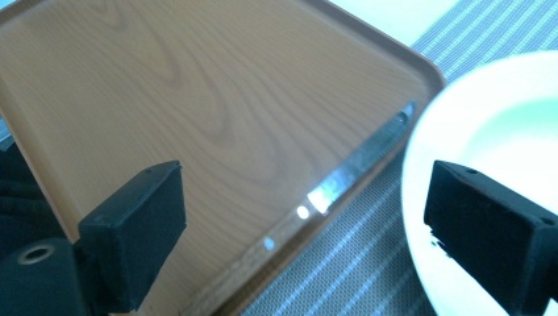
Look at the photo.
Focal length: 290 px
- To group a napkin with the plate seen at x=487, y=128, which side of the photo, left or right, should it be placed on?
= right
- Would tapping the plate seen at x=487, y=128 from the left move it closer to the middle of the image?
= no
